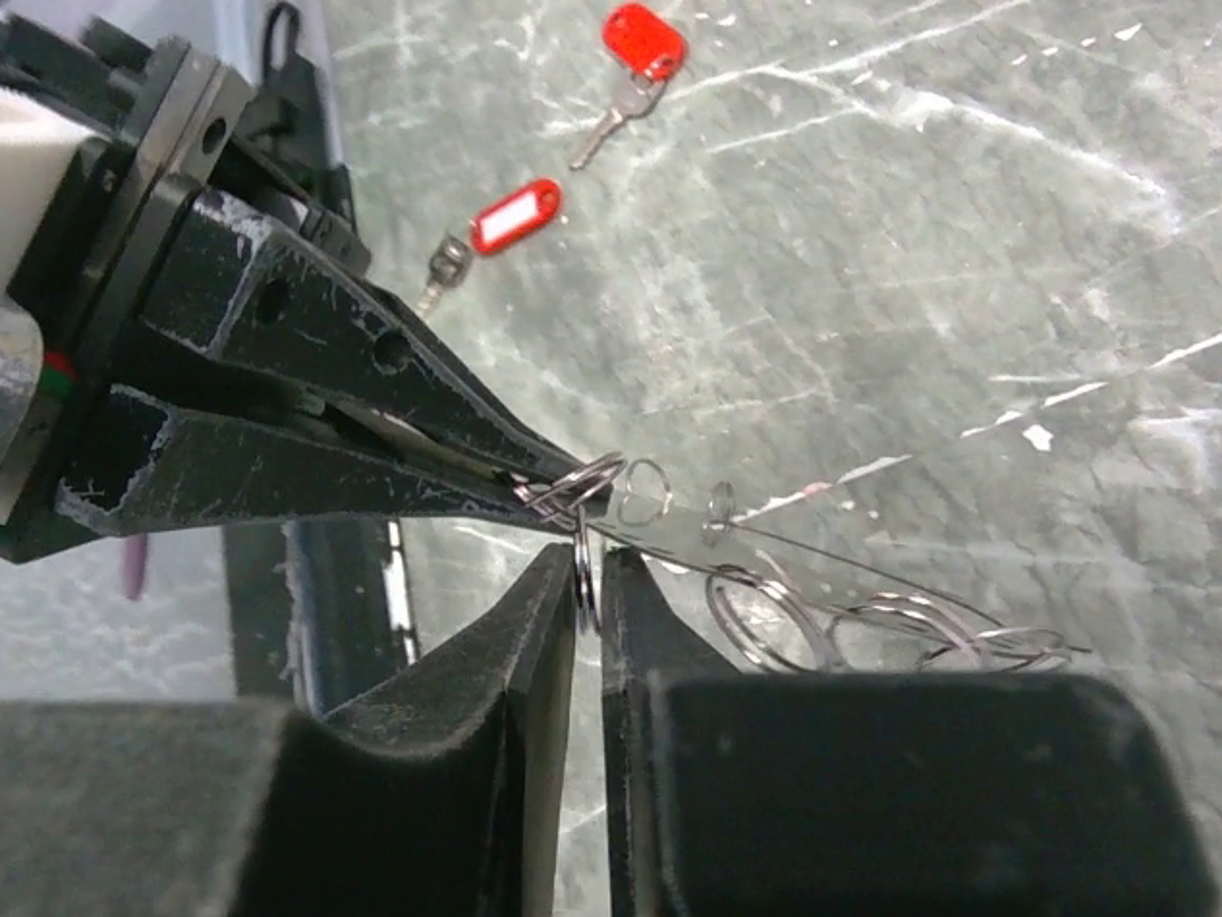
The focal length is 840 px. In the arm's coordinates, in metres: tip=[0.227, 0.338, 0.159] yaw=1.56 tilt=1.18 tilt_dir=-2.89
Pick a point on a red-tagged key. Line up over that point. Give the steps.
Red-tagged key: at (526, 211)
Spot straight below the gripper: (590, 564)
Gap right in the image: about -0.128 m
Gap up in the image: about 0.176 m
Image right, in the arm's axes = (cos(yaw), sin(yaw)) = (cos(1.56), sin(1.56)) = (0.011, 1.000)
Image up, in the arm's axes = (-sin(yaw), cos(yaw)) = (-1.000, 0.011)
Move = gap right * image right + gap up * image up = -0.128 * (0.011, 1.000) + 0.176 * (-1.000, 0.011) = (-0.177, -0.126) m
New position = tip + move = (0.227, 0.338) + (-0.177, -0.126) = (0.050, 0.212) m
Distance to move = sqrt((-0.177)^2 + (-0.126)^2) = 0.217 m
Lined up before moving (within 0.02 m)? 0.217 >= 0.02, so no
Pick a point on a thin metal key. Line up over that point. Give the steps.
Thin metal key: at (639, 91)
Spot straight below the gripper: (590, 564)
Gap right in the image: about -0.070 m (measured parallel to the ground, though from here the point appears right of the landing spot)
Gap up in the image: about 0.213 m
Image right, in the arm's axes = (cos(yaw), sin(yaw)) = (cos(1.56), sin(1.56)) = (0.011, 1.000)
Image up, in the arm's axes = (-sin(yaw), cos(yaw)) = (-1.000, 0.011)
Move = gap right * image right + gap up * image up = -0.070 * (0.011, 1.000) + 0.213 * (-1.000, 0.011) = (-0.214, -0.068) m
New position = tip + move = (0.227, 0.338) + (-0.214, -0.068) = (0.013, 0.270) m
Distance to move = sqrt((-0.214)^2 + (-0.068)^2) = 0.225 m
Lined up before moving (within 0.02 m)? 0.225 >= 0.02, so no
